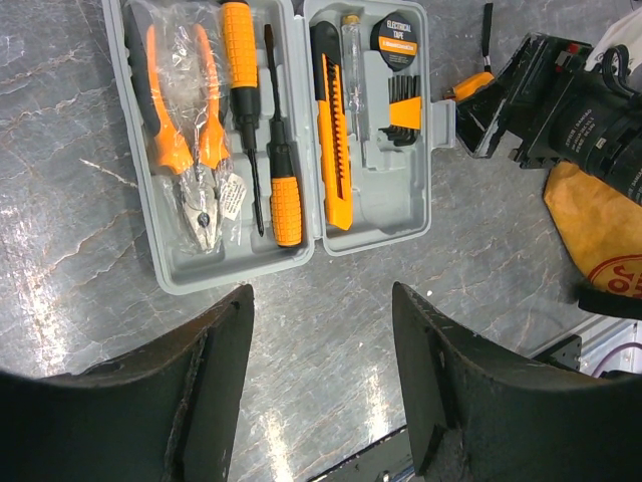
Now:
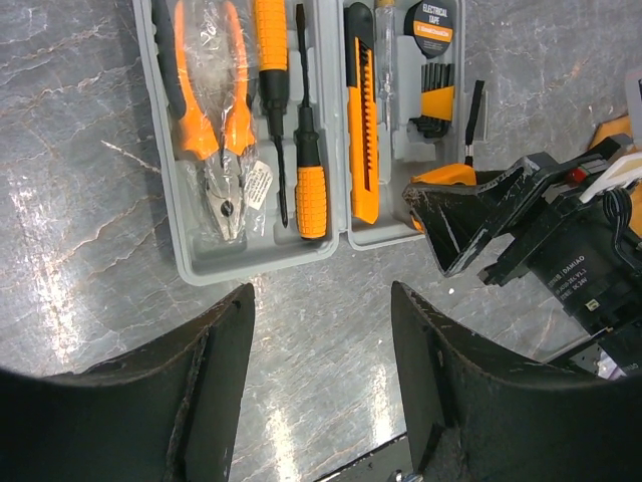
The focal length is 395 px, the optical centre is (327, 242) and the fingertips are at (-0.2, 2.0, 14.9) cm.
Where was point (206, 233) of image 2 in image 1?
[184, 244]
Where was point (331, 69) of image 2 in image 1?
[300, 85]
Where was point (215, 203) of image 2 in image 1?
[191, 215]
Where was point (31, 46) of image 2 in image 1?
[9, 71]
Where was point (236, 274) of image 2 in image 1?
[215, 283]
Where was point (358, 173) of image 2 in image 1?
[331, 182]
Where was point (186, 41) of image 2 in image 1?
[158, 63]
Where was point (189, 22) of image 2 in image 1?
[160, 45]
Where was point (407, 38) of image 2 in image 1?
[373, 53]
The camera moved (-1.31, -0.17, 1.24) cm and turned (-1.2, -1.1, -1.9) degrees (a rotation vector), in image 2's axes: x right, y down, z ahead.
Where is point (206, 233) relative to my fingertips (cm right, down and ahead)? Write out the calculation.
Same point in image 1: (184, 244)
Lens distortion: small
With the camera's turn undone = (184, 244) rotated by (1.2, 1.1, 1.9) degrees = (193, 231)
Shift in x = 193 - 206 = -13 px
Pixels from centre = 193 - 327 = -134 px
Depth = (focal length * move right - pixels from centre * move ahead) / shift = (395 * (-1.31) - (-134) * 1.24) / (-13) = (-517.45 - (-166.16)) / (-13) = -351.29 / (-13) = 27.0 cm
Right of the camera = (x - centre x) * depth / focal length = (206 - 327) * 27.0 / 395 = -8.3 cm
Down from the camera = (y - centre y) * depth / focal length = (233 - 242) * 27.0 / 395 = -0.6 cm
From the fingertips = (right, down, depth) - fingertips = (-8.3, -0.6, 27.0) - (-0.2, 2.0, 14.9) = (-8.1, -2.6, 12.1) cm
Between the fingers? no
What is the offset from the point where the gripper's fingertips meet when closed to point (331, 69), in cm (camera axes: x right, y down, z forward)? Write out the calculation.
Same point in image 1: (300, 85)
Lens distortion: small
With the camera's turn undone = (300, 85) rotated by (1.2, 1.1, 1.9) degrees = (313, 75)
Shift in x = 313 - 331 = -18 px
Pixels from centre = 313 - 327 = -14 px
Depth = (focal length * move right - pixels from centre * move ahead) / shift = (395 * (-1.31) - (-14) * 1.24) / (-18) = (-517.45 - (-17.36)) / (-18) = -500.09 / (-18) = 27.8 cm
Right of the camera = (x - centre x) * depth / focal length = (331 - 327) * 27.8 / 395 = 0.3 cm
Down from the camera = (y - centre y) * depth / focal length = (69 - 242) * 27.8 / 395 = -12.2 cm
From the fingertips = (right, down, depth) - fingertips = (0.3, -12.2, 27.8) - (-0.2, 2.0, 14.9) = (0.5, -14.2, 12.9) cm
Between the fingers? no
